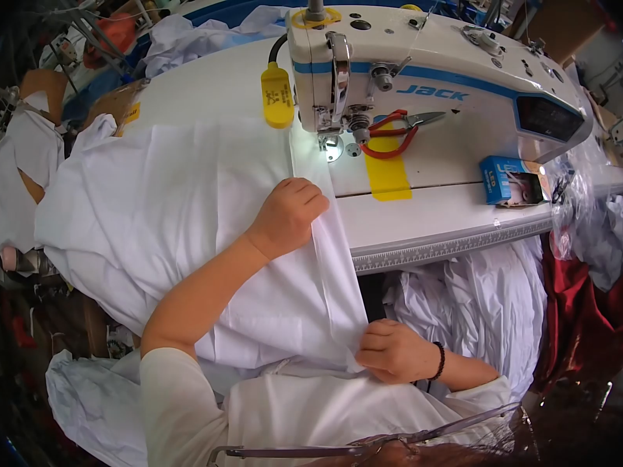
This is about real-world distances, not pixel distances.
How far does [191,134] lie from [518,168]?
0.587 meters

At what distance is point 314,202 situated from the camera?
293 mm

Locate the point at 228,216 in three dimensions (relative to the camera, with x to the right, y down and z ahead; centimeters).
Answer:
(-12.3, -2.5, 34.2)

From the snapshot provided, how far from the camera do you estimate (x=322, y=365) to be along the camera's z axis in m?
0.358

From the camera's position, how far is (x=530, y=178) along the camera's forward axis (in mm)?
326

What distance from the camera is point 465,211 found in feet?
1.101

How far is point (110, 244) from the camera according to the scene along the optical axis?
305mm

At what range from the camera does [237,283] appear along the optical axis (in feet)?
0.974

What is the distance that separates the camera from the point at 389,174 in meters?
0.350

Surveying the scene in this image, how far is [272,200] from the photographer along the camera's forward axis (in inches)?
11.85

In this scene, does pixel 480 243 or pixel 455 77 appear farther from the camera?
pixel 480 243

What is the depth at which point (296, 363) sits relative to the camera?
1.223ft

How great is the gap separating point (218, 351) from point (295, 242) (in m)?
0.236

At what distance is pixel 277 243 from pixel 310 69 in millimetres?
201

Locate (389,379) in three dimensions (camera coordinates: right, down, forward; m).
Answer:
(0.097, 0.182, 0.248)

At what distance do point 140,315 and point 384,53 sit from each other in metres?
0.477

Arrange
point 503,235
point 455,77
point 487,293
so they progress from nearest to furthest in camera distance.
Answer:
point 455,77
point 503,235
point 487,293

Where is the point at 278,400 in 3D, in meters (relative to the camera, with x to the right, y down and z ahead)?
(-0.039, 0.193, 0.227)

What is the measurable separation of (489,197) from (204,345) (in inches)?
21.50

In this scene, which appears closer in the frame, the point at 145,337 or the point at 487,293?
the point at 145,337

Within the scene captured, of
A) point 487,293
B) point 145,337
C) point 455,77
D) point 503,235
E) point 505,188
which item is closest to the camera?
point 455,77

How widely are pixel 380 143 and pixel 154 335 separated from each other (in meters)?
0.434

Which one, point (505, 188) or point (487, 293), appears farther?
point (487, 293)
